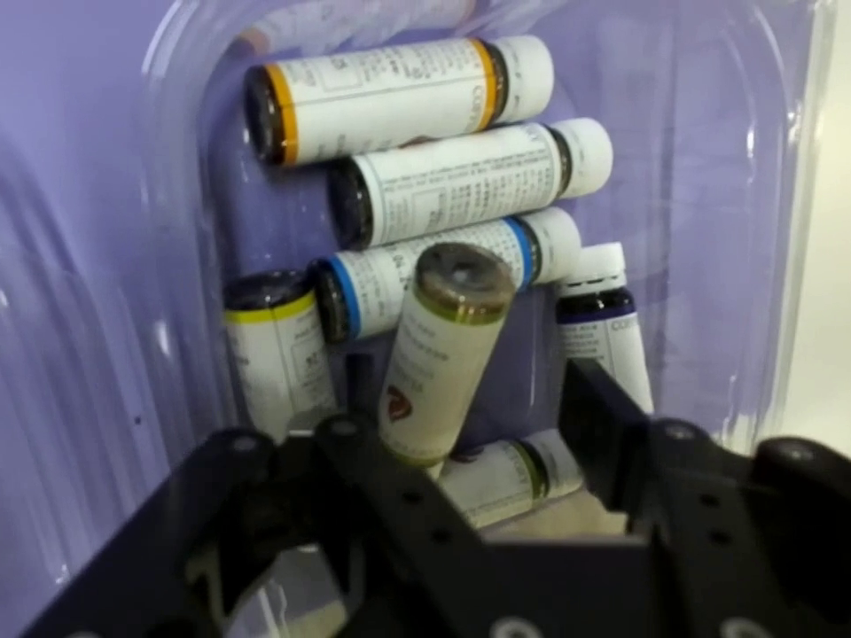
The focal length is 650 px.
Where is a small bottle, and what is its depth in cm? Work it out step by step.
Pixel: (336, 105)
Opposite edges: (393, 47), (406, 143)
Size in pixels = sqrt((406 - 393)^2 + (143 - 47)^2) = 97 px
Actual size: about 2.3 cm
Distance from the camera = focal length * actual size / size in pixels = 650 * 2.3 / 97 = 15.4 cm
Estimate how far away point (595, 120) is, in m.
0.207
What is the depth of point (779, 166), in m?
0.243
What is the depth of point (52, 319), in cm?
16.5
